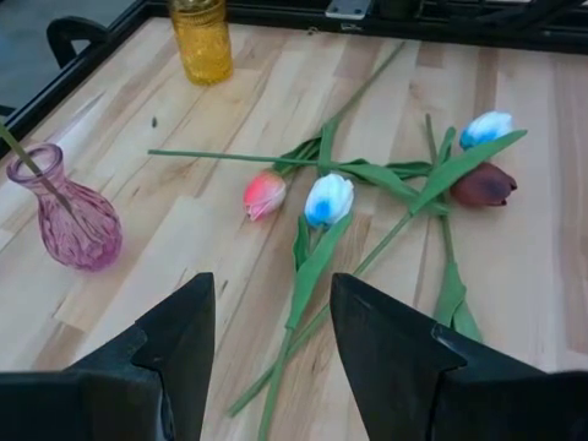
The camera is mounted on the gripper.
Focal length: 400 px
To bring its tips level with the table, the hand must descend 18.0 centimeters.
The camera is 27.9 centimeters above the table.
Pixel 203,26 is 6.8 centimeters above the table.
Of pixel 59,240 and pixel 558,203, pixel 558,203 is lower.
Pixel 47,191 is 9.3 centimeters above the table.
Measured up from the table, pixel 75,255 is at 3.7 centimeters.
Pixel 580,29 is 1.7 centimeters above the table.
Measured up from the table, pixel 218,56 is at 3.0 centimeters.
